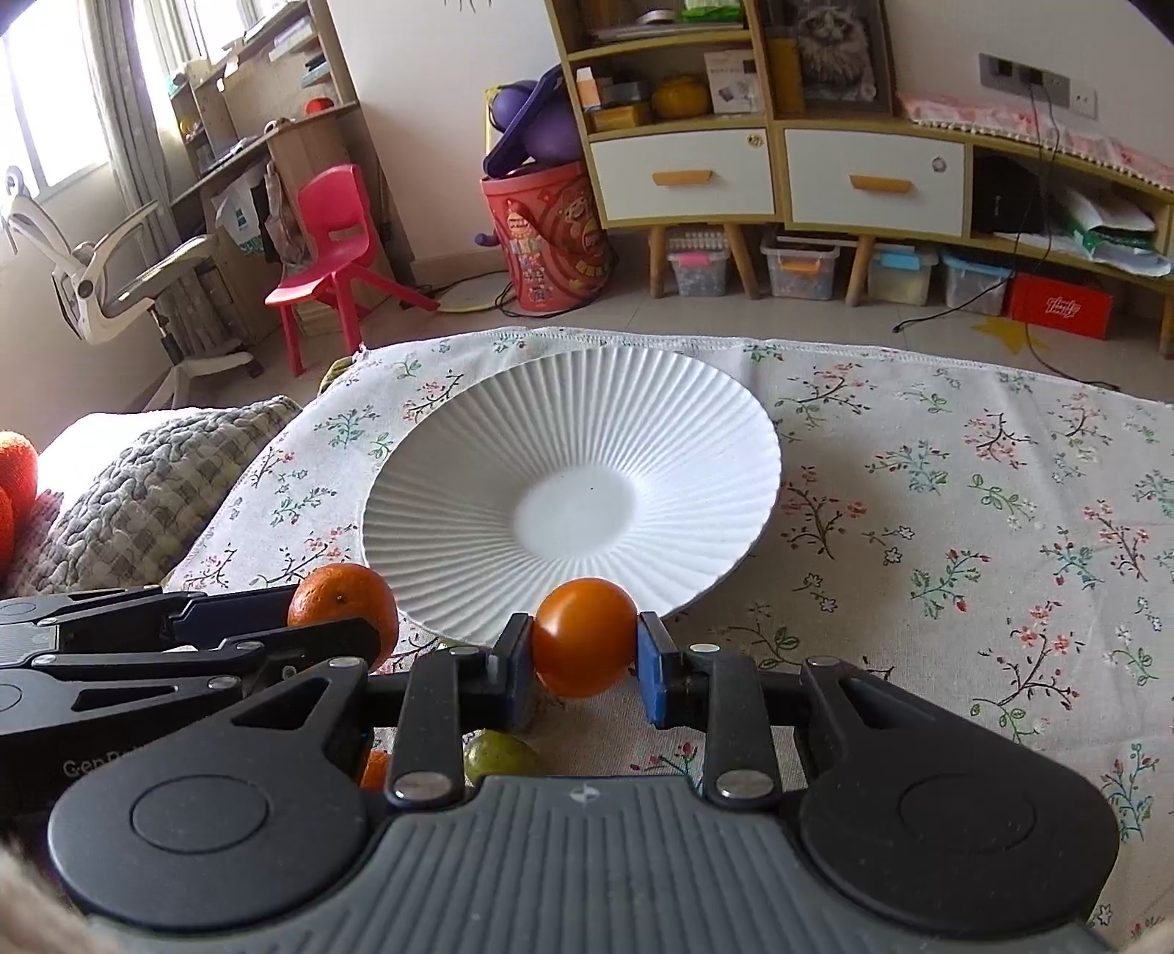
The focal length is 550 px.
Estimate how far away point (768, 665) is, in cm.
20.5
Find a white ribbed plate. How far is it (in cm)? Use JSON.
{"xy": [633, 468], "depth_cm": 29.4}
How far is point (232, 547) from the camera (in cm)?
32.8
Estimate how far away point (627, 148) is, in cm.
91.3
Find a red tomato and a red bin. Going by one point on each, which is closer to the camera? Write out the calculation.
Red tomato: pixel (585, 627), depth ≈ 13.4 cm
Red bin: pixel (548, 230), depth ≈ 110.9 cm
Depths: 13.4 < 110.9
Answer: red tomato
